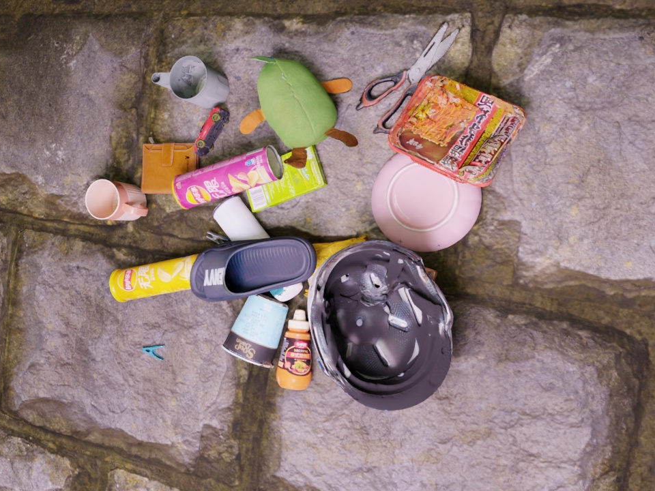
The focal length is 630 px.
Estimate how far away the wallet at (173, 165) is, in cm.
131.1
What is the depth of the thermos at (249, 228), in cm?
120.9
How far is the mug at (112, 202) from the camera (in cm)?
131.1
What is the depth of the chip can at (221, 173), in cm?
120.6
